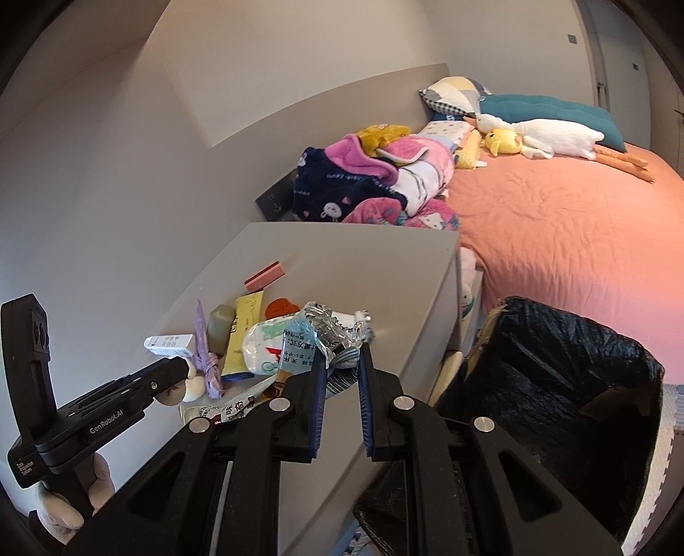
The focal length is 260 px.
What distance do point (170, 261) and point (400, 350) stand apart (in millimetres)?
493

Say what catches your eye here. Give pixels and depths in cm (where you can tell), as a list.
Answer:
- black trash bag (555, 385): 32.5 cm
- crumpled foil snack wrapper (318, 338): 11.5 cm
- orange cover (577, 239)

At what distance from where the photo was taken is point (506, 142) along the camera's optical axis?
0.94 m

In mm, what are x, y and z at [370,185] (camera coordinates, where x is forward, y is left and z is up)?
(534, -58, 221)

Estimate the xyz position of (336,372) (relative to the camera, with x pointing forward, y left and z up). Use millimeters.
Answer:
(117, 3, -39)

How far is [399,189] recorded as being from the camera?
0.63 metres

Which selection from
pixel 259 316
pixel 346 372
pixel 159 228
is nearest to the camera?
pixel 346 372

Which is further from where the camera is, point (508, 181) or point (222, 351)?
point (508, 181)

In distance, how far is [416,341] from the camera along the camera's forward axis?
25.0 cm

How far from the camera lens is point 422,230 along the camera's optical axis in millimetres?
360

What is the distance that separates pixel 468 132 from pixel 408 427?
1521 mm

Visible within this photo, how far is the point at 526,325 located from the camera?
319mm

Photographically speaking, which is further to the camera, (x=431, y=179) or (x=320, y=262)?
(x=431, y=179)

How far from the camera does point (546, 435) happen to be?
30.5 cm

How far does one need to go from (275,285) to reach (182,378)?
238 millimetres

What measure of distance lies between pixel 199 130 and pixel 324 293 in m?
0.48

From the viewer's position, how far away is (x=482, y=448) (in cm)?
5.6

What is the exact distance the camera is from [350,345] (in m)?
0.11
